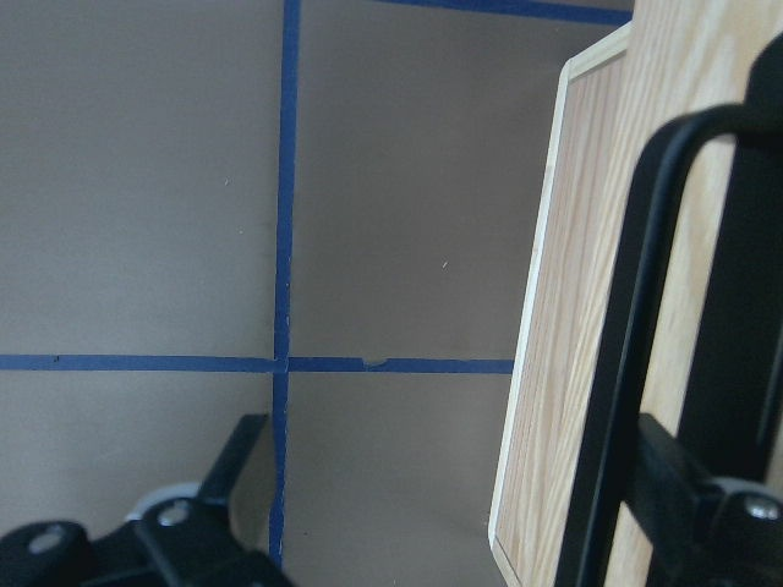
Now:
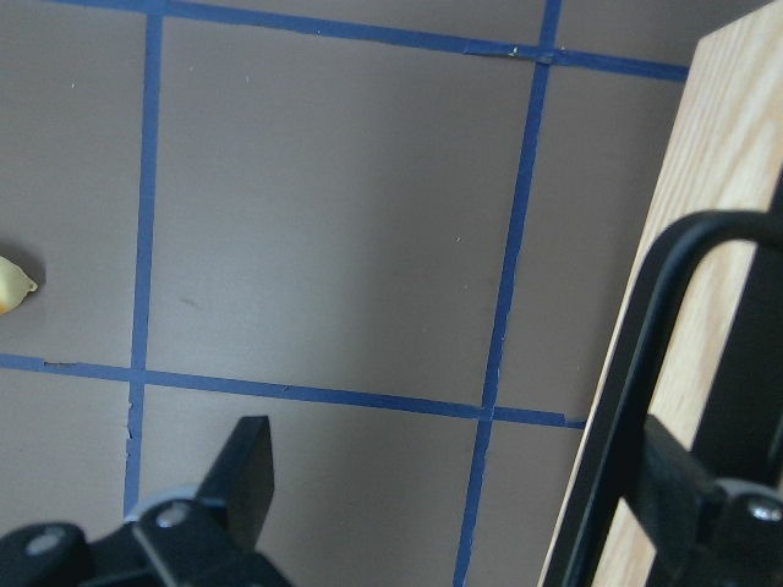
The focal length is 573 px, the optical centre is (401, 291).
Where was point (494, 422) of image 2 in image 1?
[290, 374]
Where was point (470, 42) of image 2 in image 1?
out of view
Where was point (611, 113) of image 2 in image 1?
[369, 41]
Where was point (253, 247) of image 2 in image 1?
out of view
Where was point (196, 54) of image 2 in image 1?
out of view
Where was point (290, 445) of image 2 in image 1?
[70, 421]
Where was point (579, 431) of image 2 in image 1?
[380, 374]
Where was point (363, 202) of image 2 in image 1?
[117, 149]
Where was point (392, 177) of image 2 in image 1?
[145, 121]
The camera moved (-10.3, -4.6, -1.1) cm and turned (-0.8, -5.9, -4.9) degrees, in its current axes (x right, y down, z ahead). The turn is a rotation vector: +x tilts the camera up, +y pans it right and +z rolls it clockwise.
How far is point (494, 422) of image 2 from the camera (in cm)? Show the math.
In image 1: (290, 374)
Lens distortion: small
Corrected for the turn = (290, 374) rotated by (0.8, 5.9, 4.9) degrees = (344, 358)
Disparity in x = 344 - 494 = -150 px
Pixels from centre = 344 - 401 = -57 px
Depth = (focal length * move right - pixels from centre * move ahead) / disparity = (573 * (-10.3) - (-57) * (-1.1)) / (-150) = (-5901.9 - 62.7) / (-150) = -5964.6 / (-150) = 39.8 cm
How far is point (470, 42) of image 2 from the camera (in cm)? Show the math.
In image 1: out of view, so can't triangulate
Depth ~ 35.4 cm
